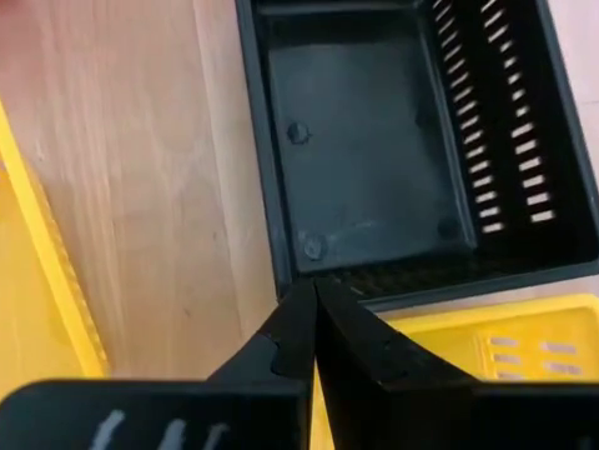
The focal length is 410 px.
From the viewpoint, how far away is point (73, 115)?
0.545 feet

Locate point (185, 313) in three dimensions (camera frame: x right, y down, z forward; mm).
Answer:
(-46, 36, 160)

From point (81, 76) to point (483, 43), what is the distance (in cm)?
17.2

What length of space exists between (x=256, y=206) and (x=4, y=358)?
11.4 cm

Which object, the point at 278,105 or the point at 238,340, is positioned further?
the point at 278,105

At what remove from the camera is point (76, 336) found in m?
0.104

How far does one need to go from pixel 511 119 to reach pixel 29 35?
0.206 m

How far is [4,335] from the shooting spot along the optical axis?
0.146 meters

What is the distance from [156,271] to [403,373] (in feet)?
0.410

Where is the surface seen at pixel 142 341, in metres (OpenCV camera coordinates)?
(-0.062, 0.046, 0.155)

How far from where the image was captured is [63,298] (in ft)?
0.341

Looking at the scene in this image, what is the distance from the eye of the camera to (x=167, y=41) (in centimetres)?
18.0

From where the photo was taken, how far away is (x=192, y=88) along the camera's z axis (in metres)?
0.178

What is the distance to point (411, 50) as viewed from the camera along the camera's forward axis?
201mm

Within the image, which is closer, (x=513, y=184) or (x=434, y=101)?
(x=513, y=184)

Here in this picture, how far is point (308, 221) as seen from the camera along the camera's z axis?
176mm

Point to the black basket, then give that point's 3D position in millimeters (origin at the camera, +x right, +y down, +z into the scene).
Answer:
(408, 138), at (50, -40, 192)

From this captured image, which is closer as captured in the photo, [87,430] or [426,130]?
[87,430]

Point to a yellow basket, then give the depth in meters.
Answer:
[496,344], 0.160 meters
